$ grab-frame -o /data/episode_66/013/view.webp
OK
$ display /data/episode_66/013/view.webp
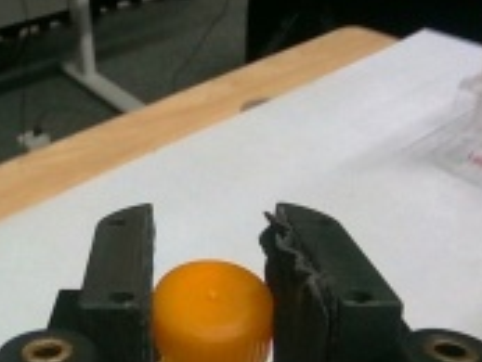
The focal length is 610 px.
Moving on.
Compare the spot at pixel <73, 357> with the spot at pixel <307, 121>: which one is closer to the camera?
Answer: spot at pixel <73, 357>
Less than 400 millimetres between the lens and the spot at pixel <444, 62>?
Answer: No.
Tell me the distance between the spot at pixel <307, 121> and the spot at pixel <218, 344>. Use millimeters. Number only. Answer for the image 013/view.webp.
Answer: 484
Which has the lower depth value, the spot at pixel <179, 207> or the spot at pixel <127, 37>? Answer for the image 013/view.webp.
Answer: spot at pixel <179, 207>
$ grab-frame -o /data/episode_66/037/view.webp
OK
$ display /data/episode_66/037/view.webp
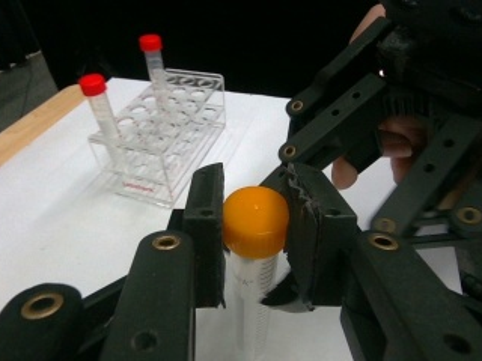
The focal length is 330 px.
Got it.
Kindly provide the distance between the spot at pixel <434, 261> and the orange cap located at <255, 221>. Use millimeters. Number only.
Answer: 251
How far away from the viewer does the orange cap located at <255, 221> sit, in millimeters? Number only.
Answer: 95
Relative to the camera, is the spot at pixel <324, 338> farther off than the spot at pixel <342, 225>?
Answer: Yes.
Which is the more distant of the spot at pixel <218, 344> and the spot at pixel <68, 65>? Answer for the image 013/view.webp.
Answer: spot at pixel <68, 65>
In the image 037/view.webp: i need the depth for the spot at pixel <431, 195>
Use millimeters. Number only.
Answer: 106
